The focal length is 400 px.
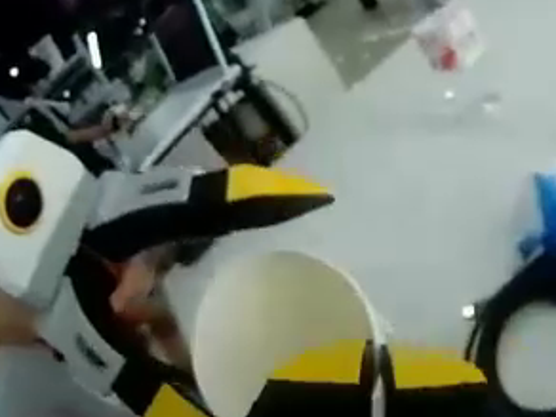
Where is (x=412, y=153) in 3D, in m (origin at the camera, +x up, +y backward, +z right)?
(0.058, -0.409, 0.142)

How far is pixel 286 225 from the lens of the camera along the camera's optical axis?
47.1cm

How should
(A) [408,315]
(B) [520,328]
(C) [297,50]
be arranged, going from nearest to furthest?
(B) [520,328] < (A) [408,315] < (C) [297,50]

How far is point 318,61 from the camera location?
6.801ft

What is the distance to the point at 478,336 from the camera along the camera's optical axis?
0.684ft

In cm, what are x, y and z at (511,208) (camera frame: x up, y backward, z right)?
(-0.3, -26.5, 17.2)

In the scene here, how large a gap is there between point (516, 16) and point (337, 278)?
0.574 meters

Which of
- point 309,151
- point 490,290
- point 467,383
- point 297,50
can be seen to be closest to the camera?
point 467,383

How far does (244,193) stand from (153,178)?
56 mm

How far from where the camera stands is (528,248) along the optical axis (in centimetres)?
21.6

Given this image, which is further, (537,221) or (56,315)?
(537,221)

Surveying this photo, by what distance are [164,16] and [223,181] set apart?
2.339 ft

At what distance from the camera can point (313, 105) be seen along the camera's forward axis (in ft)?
6.874

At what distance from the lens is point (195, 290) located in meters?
0.499

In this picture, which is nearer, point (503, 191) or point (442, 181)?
point (503, 191)

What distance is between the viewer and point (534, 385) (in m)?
0.170

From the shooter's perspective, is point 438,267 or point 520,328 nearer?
point 520,328

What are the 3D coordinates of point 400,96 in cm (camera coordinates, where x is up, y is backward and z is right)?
(15.6, -52.5, 16.7)

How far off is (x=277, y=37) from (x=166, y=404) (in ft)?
6.773

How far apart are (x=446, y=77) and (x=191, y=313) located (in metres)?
0.443

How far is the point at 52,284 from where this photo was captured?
171 mm

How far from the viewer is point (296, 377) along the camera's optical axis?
0.300 feet
